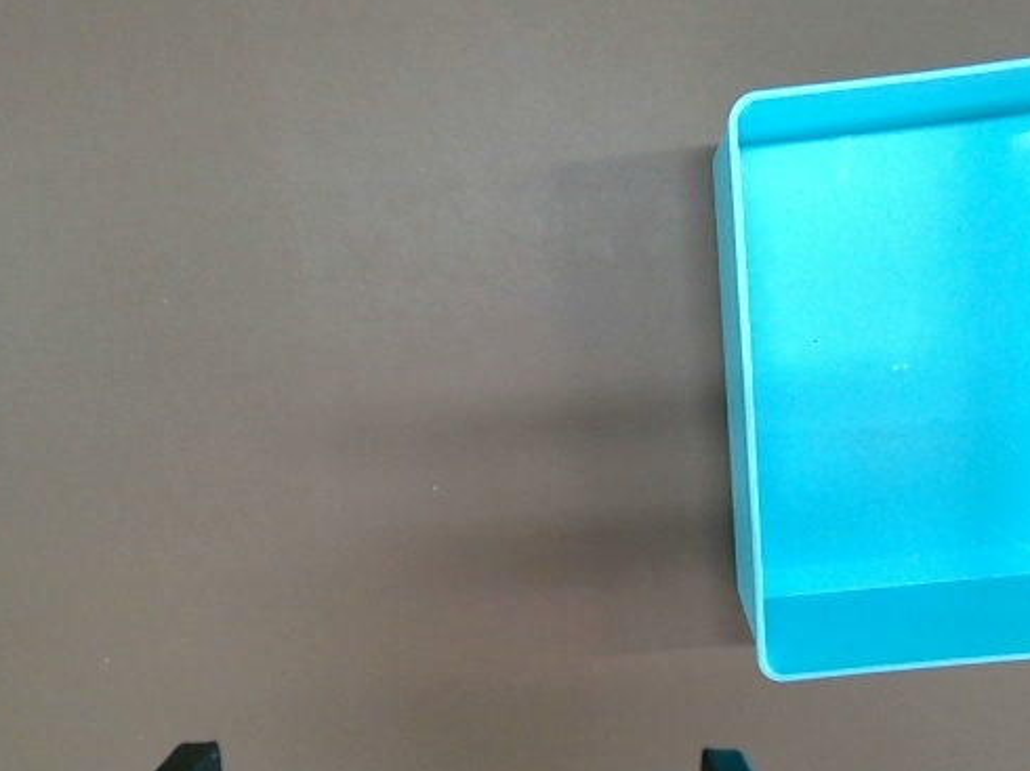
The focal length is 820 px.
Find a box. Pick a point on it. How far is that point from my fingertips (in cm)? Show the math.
Where the fingertips would meet: at (468, 770), depth ≈ 16.4 cm
Box: at (743, 389), depth ≈ 44.5 cm
Forward = object depth − fingertip depth = 44.5 − 16.4 = 28.1 cm
Right of the fingertips ≈ 13.2 cm
Down from the fingertips ≈ -10.6 cm
Straight-line distance = √(forward² + right² + down²) = √(28.1² + 13.2² + (-10.6)²) = 32.8 cm
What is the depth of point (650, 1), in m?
0.482
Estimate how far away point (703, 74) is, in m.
0.490
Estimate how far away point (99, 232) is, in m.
0.520
